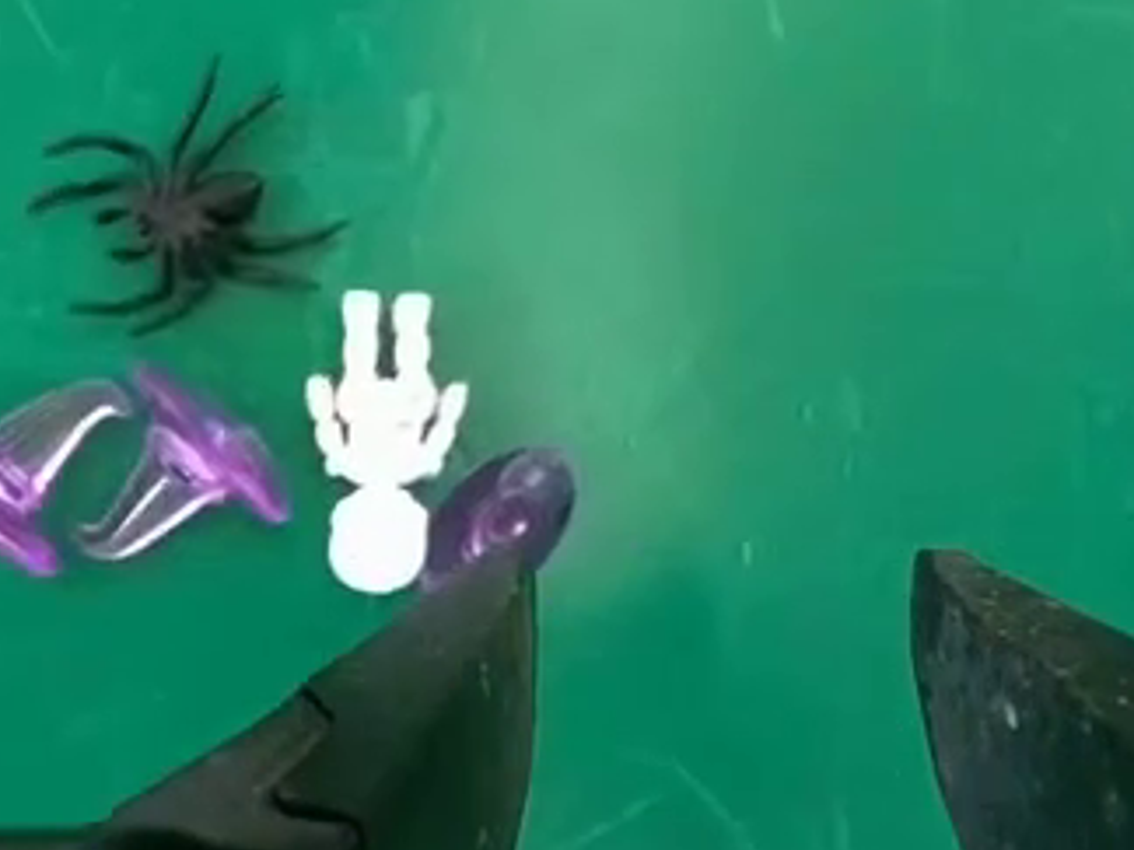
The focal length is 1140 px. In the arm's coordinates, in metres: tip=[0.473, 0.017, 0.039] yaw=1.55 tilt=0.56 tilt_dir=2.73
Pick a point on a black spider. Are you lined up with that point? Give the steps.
Black spider: at (183, 201)
Spot straight below the gripper: (635, 596)
Error right in the image ≈ -0.058 m
Error up in the image ≈ 0.048 m
Image right, in the arm's axes = (cos(yaw), sin(yaw)) = (cos(1.55), sin(1.55)) = (0.021, 1.000)
Image up, in the arm's axes = (-sin(yaw), cos(yaw)) = (-1.000, 0.021)
Move = error right × image right + error up × image up = -0.058 × (0.021, 1.000) + 0.048 × (-1.000, 0.021) = (-0.049, -0.057) m
Target = tip + move = (0.473, 0.017) + (-0.049, -0.057) = (0.424, -0.040) m
Distance to move = √((-0.049)² + (-0.057)²) = 0.075 m
Lined up (within 0.02 m)? 0.075 ≥ 0.02, so no
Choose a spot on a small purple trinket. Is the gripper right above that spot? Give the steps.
Small purple trinket: at (502, 512)
Spot straight below the gripper: (635, 596)
Error right in the image ≈ -0.018 m
Error up in the image ≈ 0.011 m
Image right, in the arm's axes = (cos(yaw), sin(yaw)) = (cos(1.55), sin(1.55)) = (0.021, 1.000)
Image up, in the arm's axes = (-sin(yaw), cos(yaw)) = (-1.000, 0.021)
Move = error right × image right + error up × image up = -0.018 × (0.021, 1.000) + 0.011 × (-1.000, 0.021) = (-0.011, -0.018) m
Target = tip + move = (0.473, 0.017) + (-0.011, -0.018) = (0.462, -0.001) m
Distance to move = √((-0.011)² + (-0.018)²) = 0.021 m
Lined up (within 0.02 m)? 0.021 ≥ 0.02, so no
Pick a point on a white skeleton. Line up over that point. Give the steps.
White skeleton: at (386, 421)
Spot straight below the gripper: (635, 596)
Error right in the image ≈ -0.032 m
Error up in the image ≈ 0.020 m
Image right, in the arm's axes = (cos(yaw), sin(yaw)) = (cos(1.55), sin(1.55)) = (0.021, 1.000)
Image up, in the arm's axes = (-sin(yaw), cos(yaw)) = (-1.000, 0.021)
Move = error right × image right + error up × image up = -0.032 × (0.021, 1.000) + 0.020 × (-1.000, 0.021) = (-0.021, -0.032) m
Target = tip + move = (0.473, 0.017) + (-0.021, -0.032) = (0.452, -0.015) m
Distance to move = √((-0.021)² + (-0.032)²) = 0.038 m
Lined up already (within 0.02 m)? 0.038 ≥ 0.02, so no
